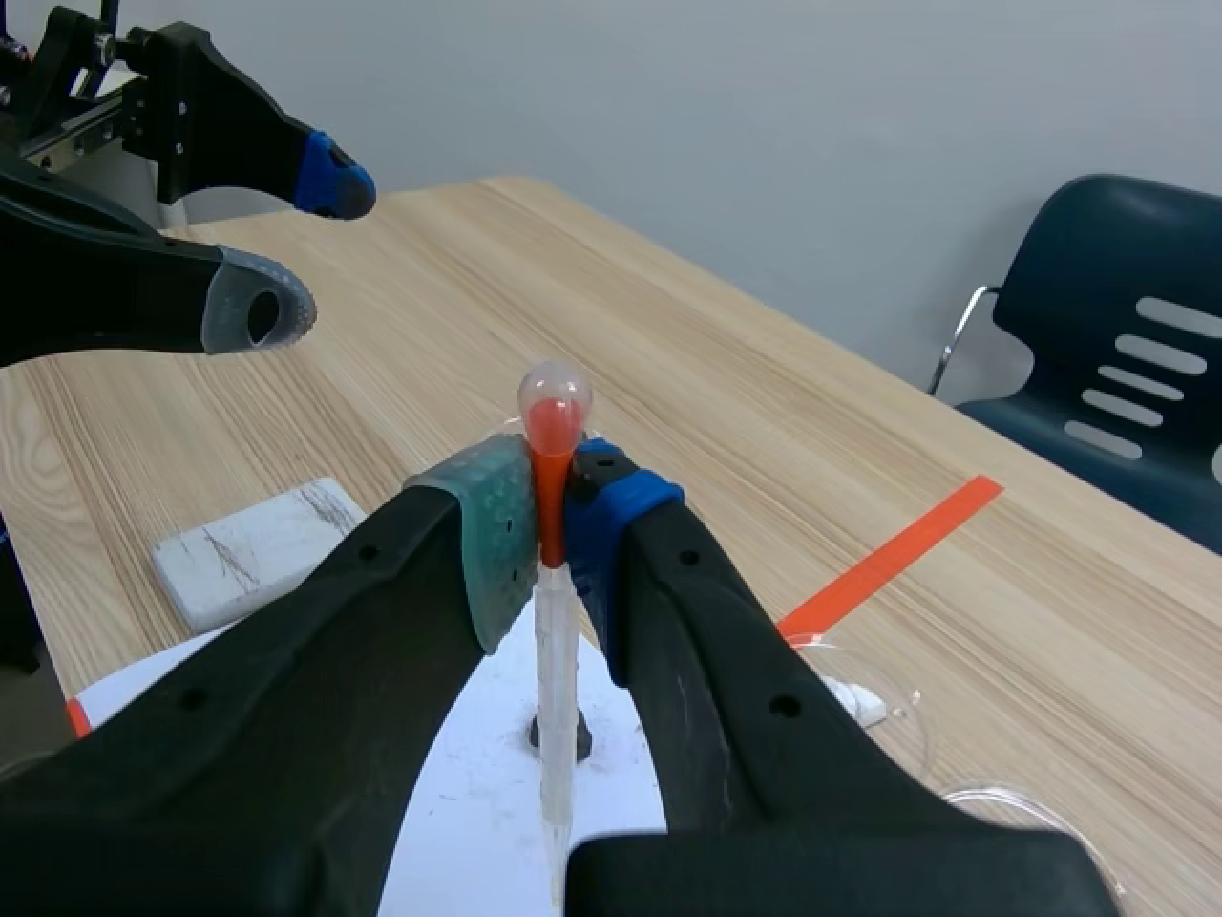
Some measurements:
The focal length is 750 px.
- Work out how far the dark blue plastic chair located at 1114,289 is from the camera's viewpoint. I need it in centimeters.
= 99.7
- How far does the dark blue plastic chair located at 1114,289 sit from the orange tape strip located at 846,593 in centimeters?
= 83.0
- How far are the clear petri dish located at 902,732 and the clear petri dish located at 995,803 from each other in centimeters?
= 4.9
